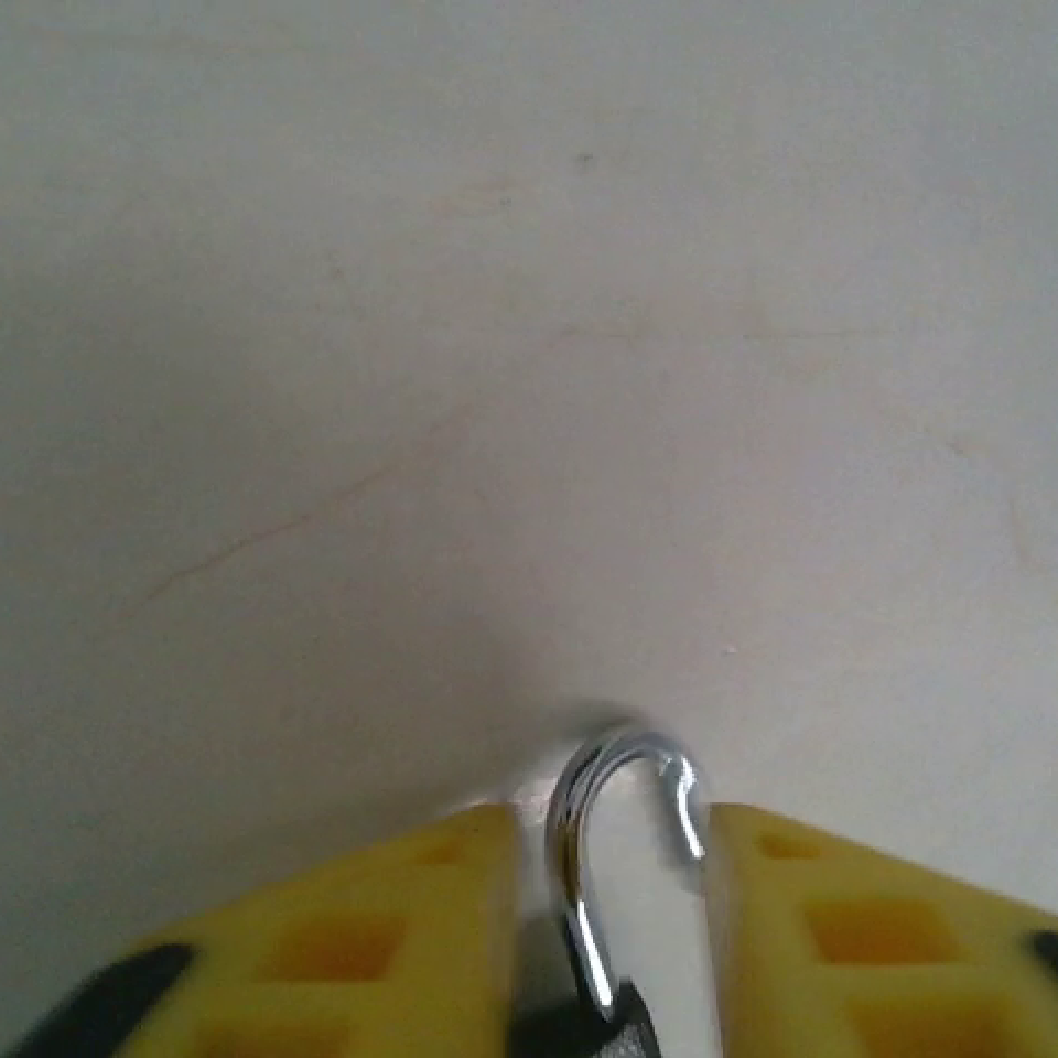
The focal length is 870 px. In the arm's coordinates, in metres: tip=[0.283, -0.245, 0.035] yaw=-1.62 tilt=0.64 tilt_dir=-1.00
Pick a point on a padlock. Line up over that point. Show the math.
Padlock: at (574, 878)
Where the gripper would land: (552, 800)
Offset right in the picture ≈ 0.002 m
Offset up in the picture ≈ -0.011 m
Picture right, in the arm's axes = (cos(yaw), sin(yaw)) = (cos(-1.62), sin(-1.62)) = (-0.049, -0.999)
Picture up, in the arm's axes = (-sin(yaw), cos(yaw)) = (0.999, -0.049)
Move = offset right × picture right + offset up × picture up = 0.002 × (-0.049, -0.999) + (-0.011) × (0.999, -0.049) = (-0.011, -0.001) m
New position = tip + move = (0.283, -0.245) + (-0.011, -0.001) = (0.272, -0.246) m
Length of the move = √((-0.011)² + (-0.001)²) = 0.011 m
Lined up already (within 0.02 m)? 0.011 < 0.02, so yes
